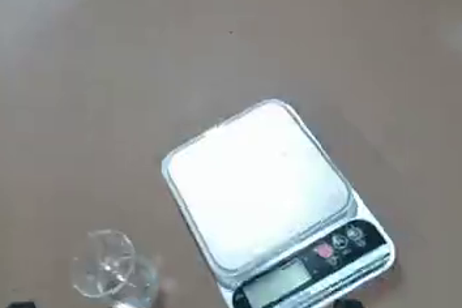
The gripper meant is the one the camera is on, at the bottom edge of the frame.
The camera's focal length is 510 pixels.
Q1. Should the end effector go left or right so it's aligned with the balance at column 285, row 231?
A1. right

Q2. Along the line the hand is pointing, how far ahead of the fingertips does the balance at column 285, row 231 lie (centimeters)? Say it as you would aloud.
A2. twenty-eight centimetres

